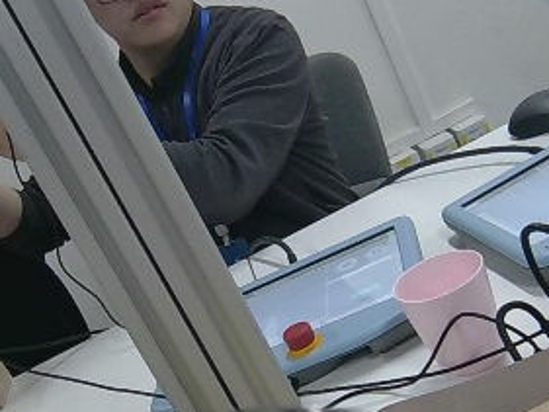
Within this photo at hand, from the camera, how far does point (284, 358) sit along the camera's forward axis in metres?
0.841

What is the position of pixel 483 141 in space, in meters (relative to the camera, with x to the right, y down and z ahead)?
(0.266, -0.081, 1.191)

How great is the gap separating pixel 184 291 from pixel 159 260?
22mm

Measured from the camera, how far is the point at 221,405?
1.610 feet

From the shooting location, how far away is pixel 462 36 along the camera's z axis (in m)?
2.452

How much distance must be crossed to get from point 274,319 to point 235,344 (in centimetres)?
45.3

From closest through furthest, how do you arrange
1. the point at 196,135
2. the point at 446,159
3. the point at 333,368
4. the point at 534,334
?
1. the point at 534,334
2. the point at 333,368
3. the point at 446,159
4. the point at 196,135

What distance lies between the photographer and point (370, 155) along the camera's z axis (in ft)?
5.275

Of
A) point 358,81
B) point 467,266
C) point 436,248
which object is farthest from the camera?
point 358,81

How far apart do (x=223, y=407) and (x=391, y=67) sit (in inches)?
79.97

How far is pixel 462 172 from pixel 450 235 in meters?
0.169

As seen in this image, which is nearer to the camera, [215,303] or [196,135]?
[215,303]

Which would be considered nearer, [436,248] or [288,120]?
[436,248]

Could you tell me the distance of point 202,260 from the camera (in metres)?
0.469

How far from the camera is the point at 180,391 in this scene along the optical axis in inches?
19.14

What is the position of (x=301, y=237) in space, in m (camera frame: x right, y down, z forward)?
(0.036, 0.041, 1.203)

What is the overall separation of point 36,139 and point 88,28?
59 mm

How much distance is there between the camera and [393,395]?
760mm

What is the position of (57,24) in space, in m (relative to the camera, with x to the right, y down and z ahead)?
(-0.102, -0.085, 0.431)

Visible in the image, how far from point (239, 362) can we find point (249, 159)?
713mm

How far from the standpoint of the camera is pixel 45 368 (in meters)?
1.205

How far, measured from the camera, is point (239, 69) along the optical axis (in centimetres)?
122.4

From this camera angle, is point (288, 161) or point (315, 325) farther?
point (288, 161)
